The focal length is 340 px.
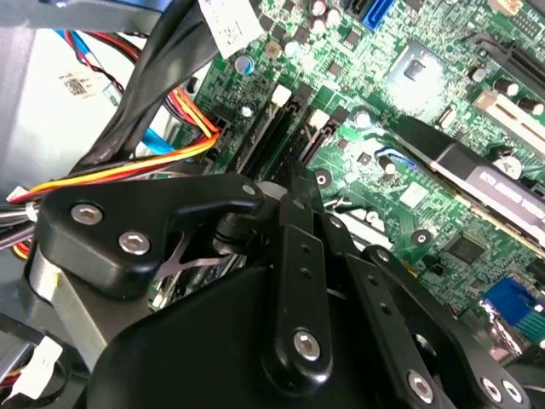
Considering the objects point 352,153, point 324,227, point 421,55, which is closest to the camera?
point 324,227

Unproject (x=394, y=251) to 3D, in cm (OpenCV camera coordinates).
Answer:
(7.7, 3.1, 21.2)

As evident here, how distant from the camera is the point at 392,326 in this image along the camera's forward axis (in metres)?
0.08

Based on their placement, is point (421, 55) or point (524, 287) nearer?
point (421, 55)

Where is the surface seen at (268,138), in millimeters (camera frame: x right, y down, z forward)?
(-1, -32, 173)

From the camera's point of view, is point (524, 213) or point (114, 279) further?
point (524, 213)

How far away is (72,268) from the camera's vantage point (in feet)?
0.23

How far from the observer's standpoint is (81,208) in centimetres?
7.5

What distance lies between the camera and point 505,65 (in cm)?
15.7

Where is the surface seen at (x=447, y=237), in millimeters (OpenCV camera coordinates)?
(109, 22, 207)

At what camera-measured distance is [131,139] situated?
0.436 feet

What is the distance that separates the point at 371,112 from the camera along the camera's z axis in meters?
0.17

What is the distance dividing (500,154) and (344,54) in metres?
0.10

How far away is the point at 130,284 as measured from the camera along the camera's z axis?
0.07 meters

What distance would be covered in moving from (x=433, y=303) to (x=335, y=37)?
12.3 centimetres

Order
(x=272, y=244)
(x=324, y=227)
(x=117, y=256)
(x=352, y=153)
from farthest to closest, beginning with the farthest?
(x=352, y=153) > (x=324, y=227) > (x=272, y=244) > (x=117, y=256)

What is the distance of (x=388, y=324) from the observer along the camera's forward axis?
80 mm

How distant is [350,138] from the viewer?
0.590ft

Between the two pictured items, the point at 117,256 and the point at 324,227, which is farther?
the point at 324,227

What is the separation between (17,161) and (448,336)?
9.53 inches

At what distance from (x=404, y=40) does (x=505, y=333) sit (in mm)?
190

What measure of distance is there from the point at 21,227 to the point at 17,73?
3.78 inches

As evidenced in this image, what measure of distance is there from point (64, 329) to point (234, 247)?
5.3 centimetres
